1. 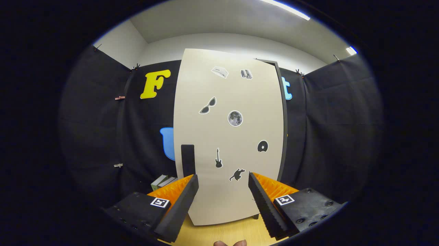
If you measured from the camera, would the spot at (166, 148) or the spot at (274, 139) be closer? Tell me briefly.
The spot at (274, 139), by the look of it.
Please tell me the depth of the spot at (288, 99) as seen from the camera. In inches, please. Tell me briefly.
About 39.4 inches from the camera.
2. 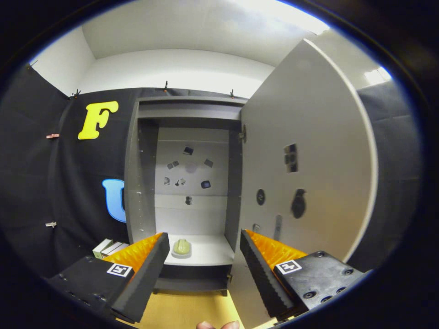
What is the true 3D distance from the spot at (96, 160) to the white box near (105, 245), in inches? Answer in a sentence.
My estimate is 21.3 inches.
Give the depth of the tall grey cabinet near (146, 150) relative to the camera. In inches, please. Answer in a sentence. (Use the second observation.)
I'd estimate 21.1 inches.
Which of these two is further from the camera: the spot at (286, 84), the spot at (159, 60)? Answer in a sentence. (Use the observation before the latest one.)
The spot at (286, 84) is deeper.
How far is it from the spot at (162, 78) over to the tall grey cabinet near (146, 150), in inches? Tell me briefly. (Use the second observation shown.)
Approximately 29.9 inches.
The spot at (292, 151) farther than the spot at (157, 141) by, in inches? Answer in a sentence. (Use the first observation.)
It's 11.2 inches farther away.
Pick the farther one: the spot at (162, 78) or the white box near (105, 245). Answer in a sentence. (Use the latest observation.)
The spot at (162, 78) is deeper.
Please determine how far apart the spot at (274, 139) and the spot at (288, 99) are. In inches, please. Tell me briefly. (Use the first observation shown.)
Somewhere around 35.6 inches.
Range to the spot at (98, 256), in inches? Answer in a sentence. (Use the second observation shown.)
I'd say 13.4 inches.
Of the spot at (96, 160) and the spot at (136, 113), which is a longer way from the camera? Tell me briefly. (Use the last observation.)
The spot at (96, 160), I'd say.
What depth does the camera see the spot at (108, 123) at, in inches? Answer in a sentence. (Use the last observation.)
I'd estimate 27.3 inches.
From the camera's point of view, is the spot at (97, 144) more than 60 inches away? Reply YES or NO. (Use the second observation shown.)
NO.
